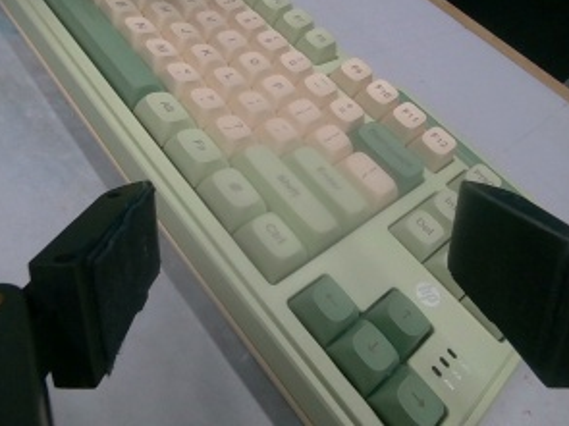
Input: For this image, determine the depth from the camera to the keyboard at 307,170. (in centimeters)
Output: 17.0 centimeters
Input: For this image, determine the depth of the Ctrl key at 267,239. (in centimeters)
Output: 14.4 centimeters
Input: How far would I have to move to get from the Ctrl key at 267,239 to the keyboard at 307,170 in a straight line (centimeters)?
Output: 3.9 centimeters
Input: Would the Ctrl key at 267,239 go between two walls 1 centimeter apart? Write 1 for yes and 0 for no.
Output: 0
